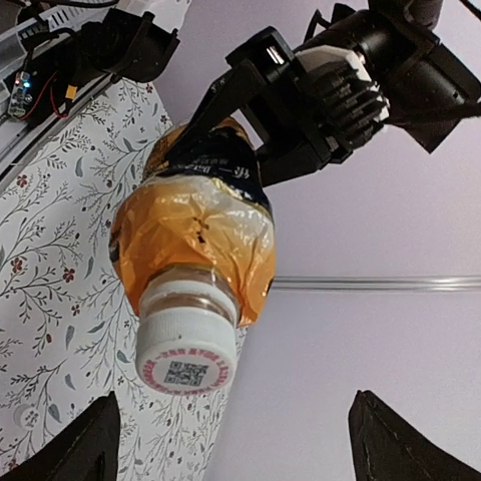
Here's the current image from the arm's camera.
Input: quick one: in the image, would the white cap located at 186,351 go down or up to get to the bottle?
Output: up
Input: right or left: the bottle position relative to gripper in the photo?
Output: left
Input: In this photo, is the gripper on the left or the right side of the white cap located at 186,351?
Output: right
Input: gripper goes 0.8 inches forward, fingertips short of the bottle? Answer yes or no.
Output: yes
